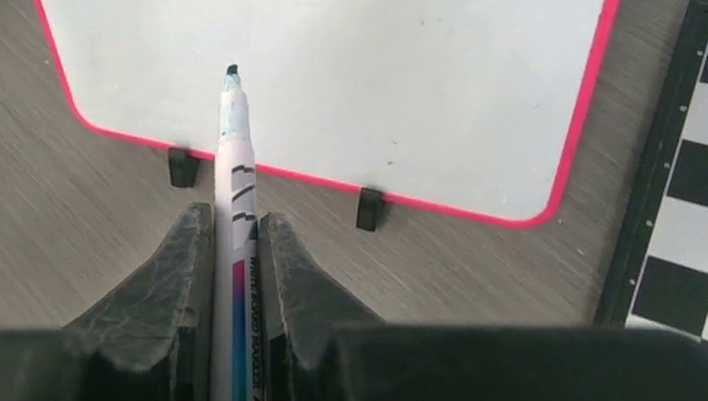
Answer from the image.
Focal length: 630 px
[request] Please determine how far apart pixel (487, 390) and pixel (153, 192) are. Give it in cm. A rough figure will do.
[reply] 47
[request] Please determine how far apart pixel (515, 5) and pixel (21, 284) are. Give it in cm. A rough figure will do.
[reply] 42
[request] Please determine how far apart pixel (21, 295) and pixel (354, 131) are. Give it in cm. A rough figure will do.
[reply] 31
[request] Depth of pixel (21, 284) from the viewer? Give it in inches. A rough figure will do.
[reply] 19
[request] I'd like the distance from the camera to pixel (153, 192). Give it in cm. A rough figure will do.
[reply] 47
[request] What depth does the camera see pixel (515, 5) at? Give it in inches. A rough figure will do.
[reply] 12
